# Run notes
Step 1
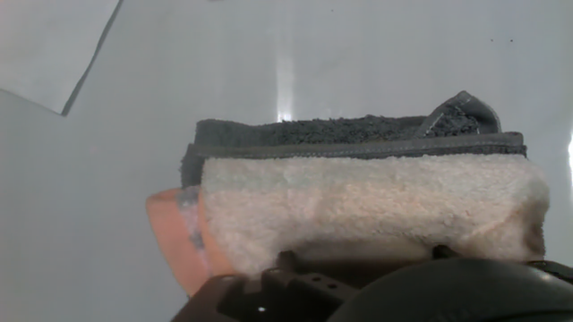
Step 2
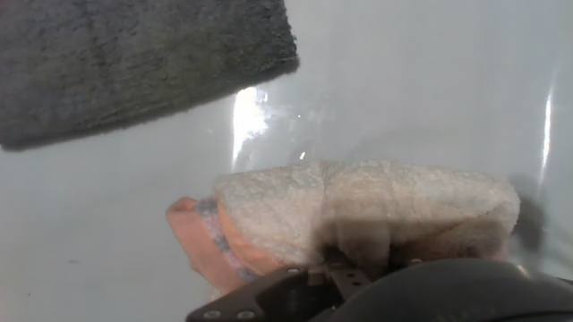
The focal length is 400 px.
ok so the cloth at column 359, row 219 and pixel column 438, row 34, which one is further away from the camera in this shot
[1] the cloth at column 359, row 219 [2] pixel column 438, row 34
[2] pixel column 438, row 34
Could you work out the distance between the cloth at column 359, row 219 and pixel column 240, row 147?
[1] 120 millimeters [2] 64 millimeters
[1] 120 millimeters
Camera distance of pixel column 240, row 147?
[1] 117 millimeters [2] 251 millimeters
[2] 251 millimeters
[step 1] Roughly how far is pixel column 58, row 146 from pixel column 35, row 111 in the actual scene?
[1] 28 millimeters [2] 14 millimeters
[1] 28 millimeters
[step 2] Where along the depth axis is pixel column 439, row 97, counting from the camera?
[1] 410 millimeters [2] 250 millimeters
[2] 250 millimeters
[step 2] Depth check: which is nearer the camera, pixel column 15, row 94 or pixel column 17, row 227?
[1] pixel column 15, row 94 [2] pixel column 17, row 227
[1] pixel column 15, row 94
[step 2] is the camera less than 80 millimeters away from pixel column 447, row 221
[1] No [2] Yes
[1] No
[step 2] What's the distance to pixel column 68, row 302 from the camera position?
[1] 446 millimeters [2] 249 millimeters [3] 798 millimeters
[2] 249 millimeters
